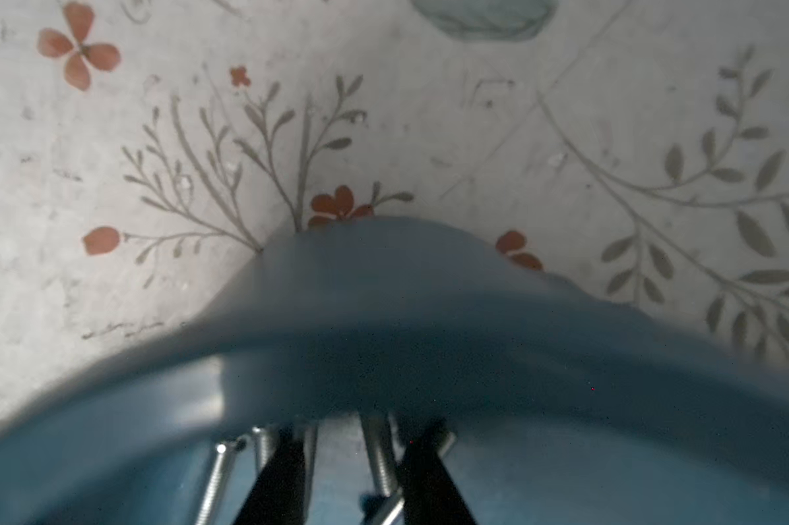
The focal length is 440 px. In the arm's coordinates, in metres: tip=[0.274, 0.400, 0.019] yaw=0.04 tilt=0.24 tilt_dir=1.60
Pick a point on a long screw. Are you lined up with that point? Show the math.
Long screw: at (380, 522)
Spot straight below the gripper: (365, 447)
Offset right in the picture ≈ 0.004 m
Offset up in the picture ≈ -0.018 m
Picture right, in the arm's axes = (cos(yaw), sin(yaw)) = (cos(0.04), sin(0.04)) = (0.999, 0.040)
Picture up, in the arm's axes = (-sin(yaw), cos(yaw)) = (-0.040, 0.999)
Move = offset right * picture right + offset up * picture up = 0.004 * (0.999, 0.040) + (-0.018) * (-0.040, 0.999) = (0.005, -0.018) m
Target = tip + move = (0.274, 0.400) + (0.005, -0.018) = (0.279, 0.382) m
Length of the move = sqrt(0.005^2 + (-0.018)^2) = 0.019 m
Lined up (within 0.02 m)? 0.019 < 0.02, so yes
